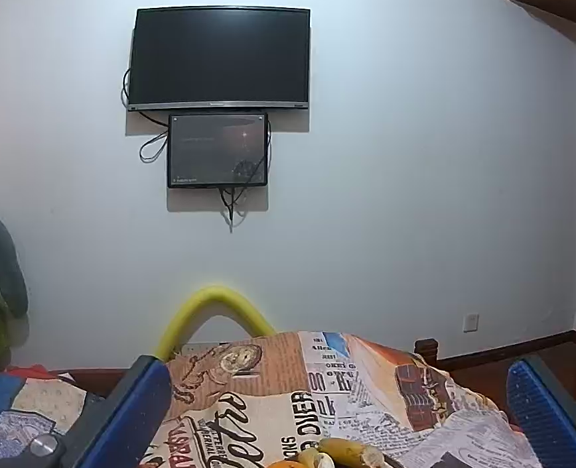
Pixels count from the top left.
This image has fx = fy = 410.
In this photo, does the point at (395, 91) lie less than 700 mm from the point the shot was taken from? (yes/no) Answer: No.
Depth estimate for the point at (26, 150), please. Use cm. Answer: The point at (26, 150) sits about 146.5 cm away.
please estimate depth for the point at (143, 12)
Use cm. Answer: The point at (143, 12) sits about 141.5 cm away.
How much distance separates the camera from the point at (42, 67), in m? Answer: Approximately 1.433 m.
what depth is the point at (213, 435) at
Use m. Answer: About 0.583 m from the camera.
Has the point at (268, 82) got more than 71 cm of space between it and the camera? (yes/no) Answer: Yes.
